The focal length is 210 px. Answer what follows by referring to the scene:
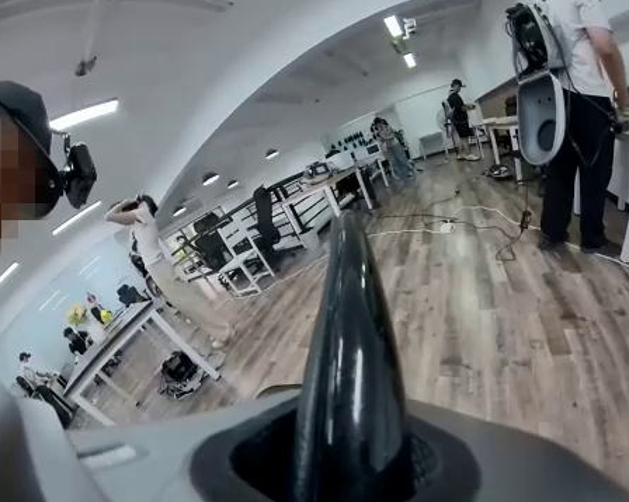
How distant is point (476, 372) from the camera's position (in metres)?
0.632

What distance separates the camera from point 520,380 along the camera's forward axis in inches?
19.40

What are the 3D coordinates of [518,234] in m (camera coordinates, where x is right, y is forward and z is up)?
(1.571, 1.226, 0.193)

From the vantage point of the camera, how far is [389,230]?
2.389 meters

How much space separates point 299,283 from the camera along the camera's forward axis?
2.221m

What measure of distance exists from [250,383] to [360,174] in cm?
335.7

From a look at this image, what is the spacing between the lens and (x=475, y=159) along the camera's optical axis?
392.5cm

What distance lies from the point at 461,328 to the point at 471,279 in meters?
0.416

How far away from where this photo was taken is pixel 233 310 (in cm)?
243.4

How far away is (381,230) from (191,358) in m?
2.313

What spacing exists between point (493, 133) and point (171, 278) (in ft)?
15.266

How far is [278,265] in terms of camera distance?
123.02 inches

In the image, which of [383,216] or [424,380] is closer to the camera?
[424,380]

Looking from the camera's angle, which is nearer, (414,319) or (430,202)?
(414,319)

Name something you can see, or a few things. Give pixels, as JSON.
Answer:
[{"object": "person", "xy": [570, 55]}]

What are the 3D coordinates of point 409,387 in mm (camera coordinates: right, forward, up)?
(407, 737, -589)

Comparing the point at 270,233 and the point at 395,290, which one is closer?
the point at 395,290

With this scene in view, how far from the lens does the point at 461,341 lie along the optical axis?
801 mm
